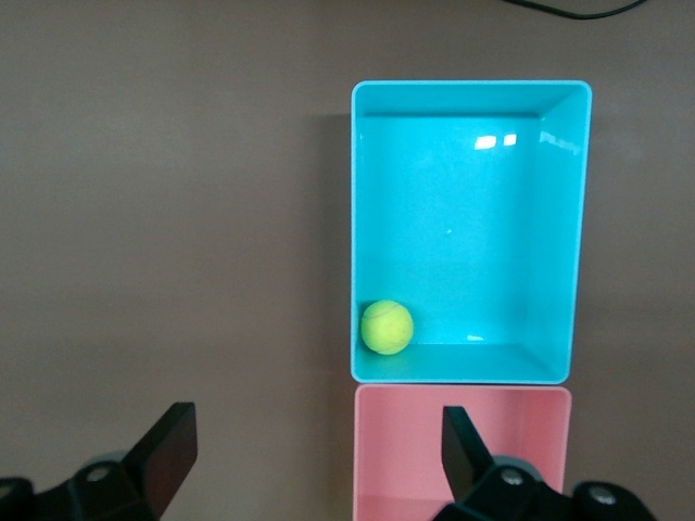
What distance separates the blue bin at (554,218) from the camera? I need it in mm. 485 mm
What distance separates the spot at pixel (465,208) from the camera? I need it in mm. 540 mm
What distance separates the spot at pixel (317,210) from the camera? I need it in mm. 544 mm
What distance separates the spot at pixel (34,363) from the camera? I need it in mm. 581 mm
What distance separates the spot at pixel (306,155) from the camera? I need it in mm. 534 mm
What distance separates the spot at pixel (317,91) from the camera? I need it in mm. 522 mm
